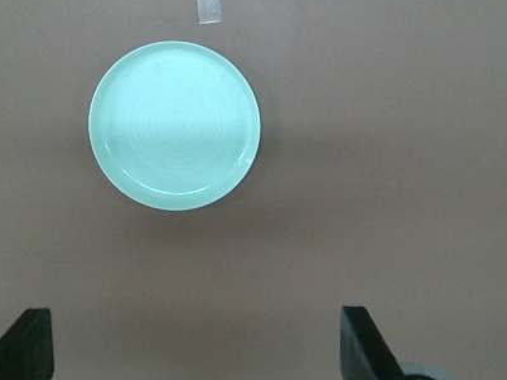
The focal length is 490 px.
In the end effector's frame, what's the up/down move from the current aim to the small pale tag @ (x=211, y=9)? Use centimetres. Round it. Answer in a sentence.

Go 16 cm up.

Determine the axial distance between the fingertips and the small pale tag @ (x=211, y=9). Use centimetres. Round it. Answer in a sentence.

That'd be 37 cm.

